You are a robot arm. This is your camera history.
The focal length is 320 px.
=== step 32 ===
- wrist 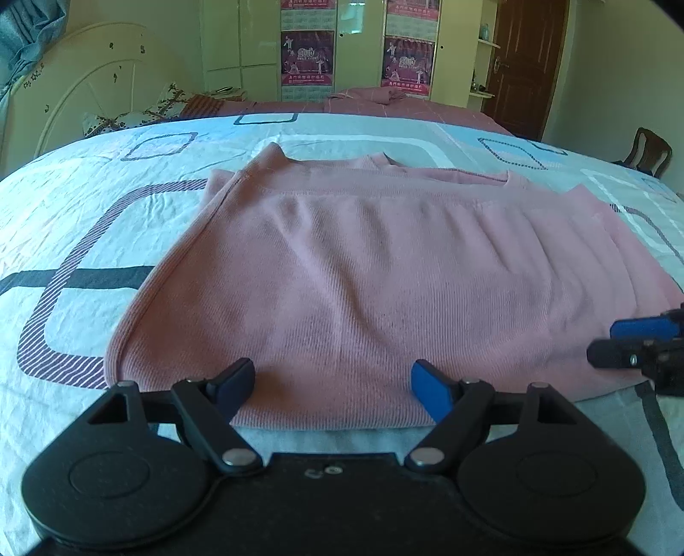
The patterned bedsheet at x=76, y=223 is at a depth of 249 mm.
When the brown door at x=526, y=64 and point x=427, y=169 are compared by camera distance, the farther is the brown door at x=526, y=64.
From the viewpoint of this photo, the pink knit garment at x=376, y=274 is 204 mm away.
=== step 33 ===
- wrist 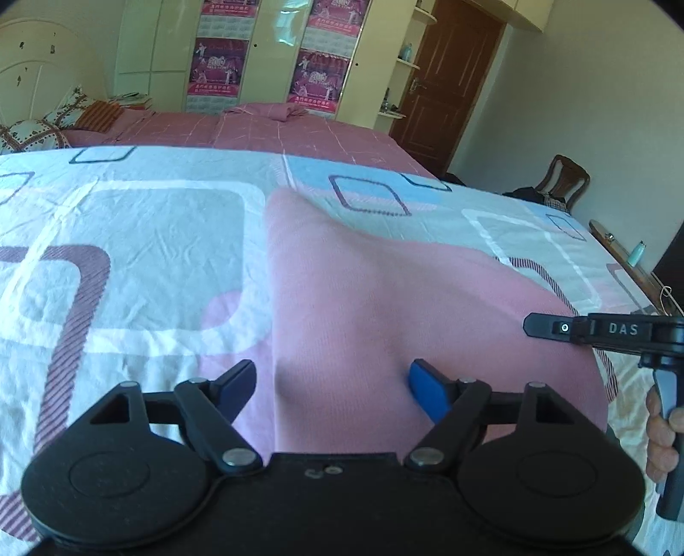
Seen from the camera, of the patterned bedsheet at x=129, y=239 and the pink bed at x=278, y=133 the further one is the pink bed.
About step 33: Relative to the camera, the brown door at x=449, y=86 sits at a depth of 2552 mm.
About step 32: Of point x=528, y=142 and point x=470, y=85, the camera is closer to point x=528, y=142.
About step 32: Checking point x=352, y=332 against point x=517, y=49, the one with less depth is point x=352, y=332.
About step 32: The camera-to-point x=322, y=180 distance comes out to 289 mm.
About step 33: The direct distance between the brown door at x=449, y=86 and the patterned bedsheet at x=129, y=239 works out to 3324 mm.
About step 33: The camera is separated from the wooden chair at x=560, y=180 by 1881 mm.
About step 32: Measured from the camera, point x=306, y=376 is 152 mm away.
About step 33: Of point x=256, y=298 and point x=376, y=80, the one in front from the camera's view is point x=256, y=298.
